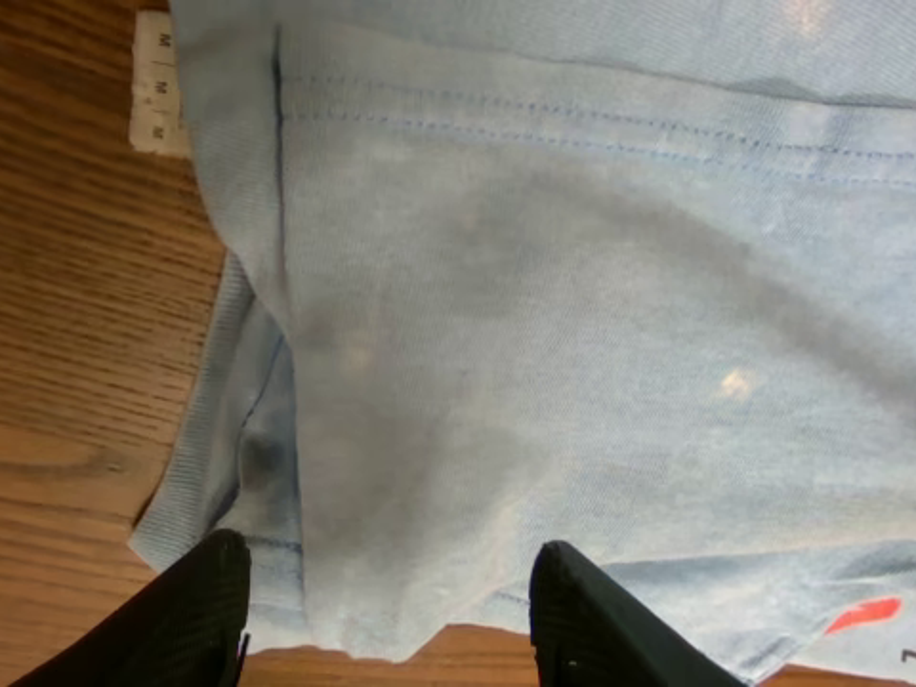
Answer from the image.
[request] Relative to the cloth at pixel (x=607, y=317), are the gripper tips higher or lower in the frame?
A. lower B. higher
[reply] A.
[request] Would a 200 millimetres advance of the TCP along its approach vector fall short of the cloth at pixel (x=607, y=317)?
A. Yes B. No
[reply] B.
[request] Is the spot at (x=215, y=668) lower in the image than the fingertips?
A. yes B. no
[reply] A.
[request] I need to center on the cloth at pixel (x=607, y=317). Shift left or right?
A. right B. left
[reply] A.
